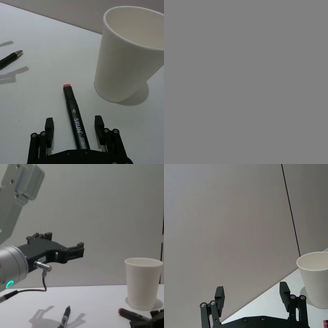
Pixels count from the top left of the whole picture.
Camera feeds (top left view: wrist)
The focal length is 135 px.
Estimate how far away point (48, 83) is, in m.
0.230
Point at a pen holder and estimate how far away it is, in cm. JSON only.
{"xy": [131, 58], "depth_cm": 12.7}
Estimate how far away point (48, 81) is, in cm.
23.3
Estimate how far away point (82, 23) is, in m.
0.337
